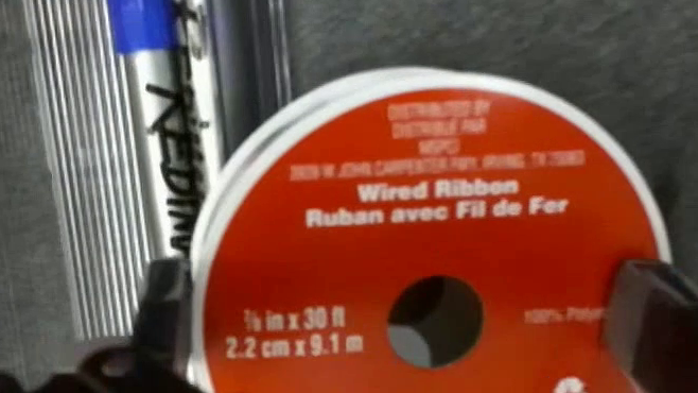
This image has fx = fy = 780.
The red ribbon roll at pixel [324, 262] and the spot at pixel [157, 110] sit about 6.5 cm from each other.
Looking through the camera, the red ribbon roll at pixel [324, 262] is about 15.4 cm away.
Seen from the camera, the spot at pixel [677, 58] lies at a depth of 17.1 cm.
